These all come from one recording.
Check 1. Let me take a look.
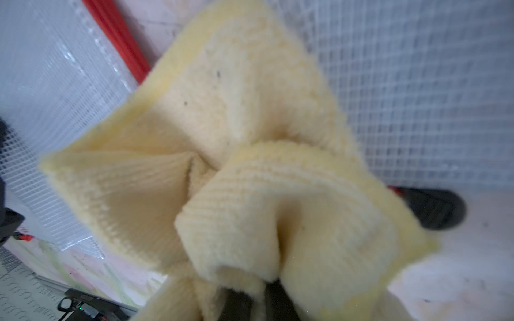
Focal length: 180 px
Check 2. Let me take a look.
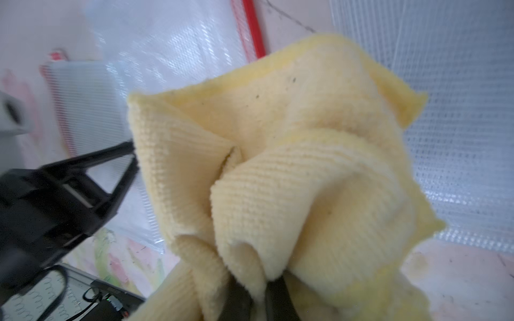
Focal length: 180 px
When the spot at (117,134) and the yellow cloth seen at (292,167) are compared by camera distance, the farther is the spot at (117,134).
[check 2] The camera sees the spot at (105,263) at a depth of 14 inches.
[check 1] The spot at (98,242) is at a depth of 8 inches.
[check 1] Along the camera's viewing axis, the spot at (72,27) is 3 inches out.
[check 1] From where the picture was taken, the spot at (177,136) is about 3 inches away.
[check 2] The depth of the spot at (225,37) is 5 inches.
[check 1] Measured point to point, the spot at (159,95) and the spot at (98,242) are 9 inches apart.
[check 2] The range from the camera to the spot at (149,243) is 10 inches.
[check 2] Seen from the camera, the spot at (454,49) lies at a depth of 3 inches.
